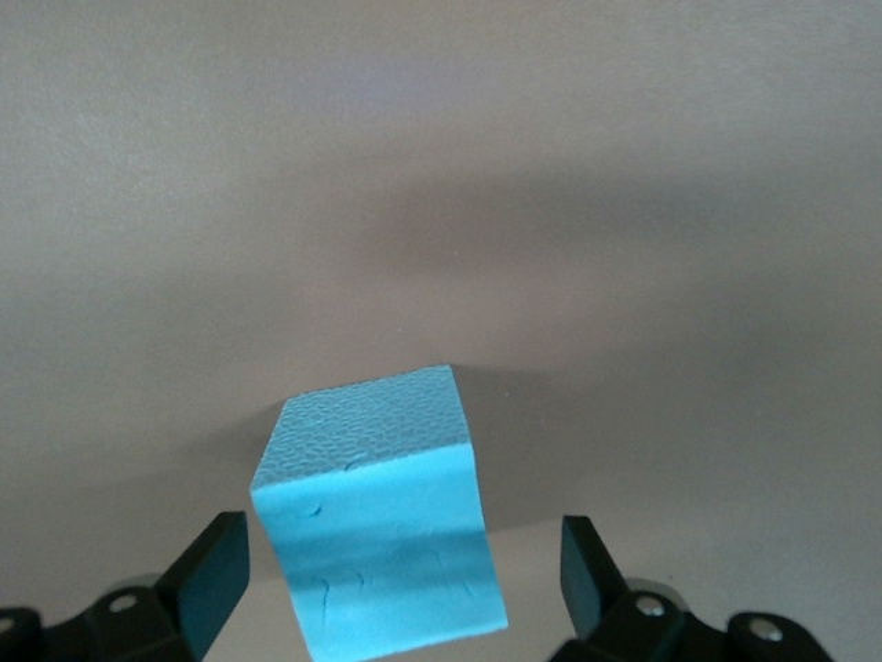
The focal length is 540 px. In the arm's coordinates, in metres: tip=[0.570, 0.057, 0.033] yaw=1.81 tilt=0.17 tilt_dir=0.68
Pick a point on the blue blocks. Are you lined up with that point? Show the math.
Blue blocks: pixel (375, 531)
Spot straight below the gripper: (409, 527)
Gap right in the image ≈ -0.009 m
Gap up in the image ≈ 0.013 m
Image right, in the arm's axes = (cos(yaw), sin(yaw)) = (cos(1.81), sin(1.81)) = (-0.237, 0.972)
Image up, in the arm's axes = (-sin(yaw), cos(yaw)) = (-0.972, -0.237)
Move = gap right * image right + gap up * image up = -0.009 * (-0.237, 0.972) + 0.013 * (-0.972, -0.237) = (-0.011, -0.012) m
New position = tip + move = (0.570, 0.057) + (-0.011, -0.012) = (0.559, 0.045) m
Distance to move = sqrt((-0.011)^2 + (-0.012)^2) = 0.016 m
Lined up (within 0.02 m)? 0.016 < 0.02, so yes
